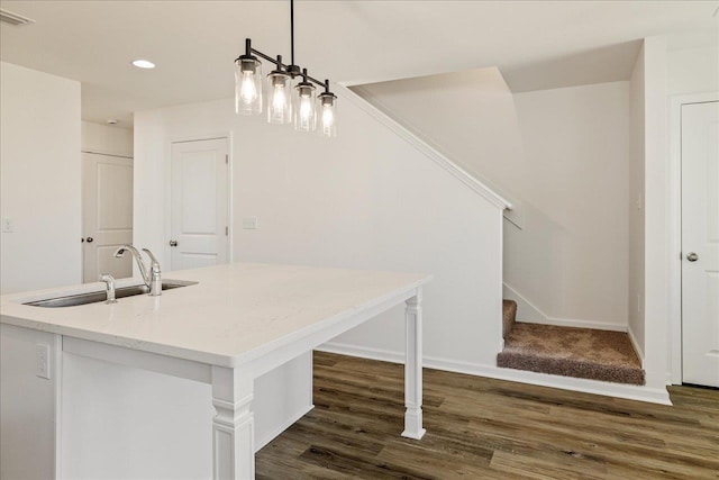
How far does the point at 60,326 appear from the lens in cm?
131

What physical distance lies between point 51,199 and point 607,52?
4476 millimetres

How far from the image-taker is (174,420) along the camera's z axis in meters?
1.73

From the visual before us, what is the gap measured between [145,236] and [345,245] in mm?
2494

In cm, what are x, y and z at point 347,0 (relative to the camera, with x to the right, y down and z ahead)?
(-6, -129, 236)

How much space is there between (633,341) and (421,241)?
1822mm

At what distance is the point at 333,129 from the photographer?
2.31 meters

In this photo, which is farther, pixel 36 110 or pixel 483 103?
pixel 483 103

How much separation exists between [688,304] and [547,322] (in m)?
1.19

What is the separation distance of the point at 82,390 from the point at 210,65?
2716 mm

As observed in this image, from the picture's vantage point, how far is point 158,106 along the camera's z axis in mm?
4668

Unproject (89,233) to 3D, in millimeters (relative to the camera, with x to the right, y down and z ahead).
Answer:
(-3321, -83, 5387)

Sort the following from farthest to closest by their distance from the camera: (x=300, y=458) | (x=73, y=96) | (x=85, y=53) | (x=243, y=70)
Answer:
(x=73, y=96), (x=85, y=53), (x=300, y=458), (x=243, y=70)

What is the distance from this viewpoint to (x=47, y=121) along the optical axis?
11.9 feet

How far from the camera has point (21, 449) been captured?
1448mm

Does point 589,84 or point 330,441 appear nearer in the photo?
point 330,441

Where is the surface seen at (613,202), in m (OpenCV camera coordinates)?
(2.23, -0.33, 3.85)

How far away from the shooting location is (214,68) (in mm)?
3455

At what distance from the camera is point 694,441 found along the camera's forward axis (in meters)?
2.34

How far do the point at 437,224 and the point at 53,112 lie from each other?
333 cm

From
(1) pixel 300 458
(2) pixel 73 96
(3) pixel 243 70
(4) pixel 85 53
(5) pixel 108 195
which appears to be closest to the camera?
(3) pixel 243 70

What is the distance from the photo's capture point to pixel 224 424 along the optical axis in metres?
1.09

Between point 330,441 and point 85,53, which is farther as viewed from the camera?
point 85,53
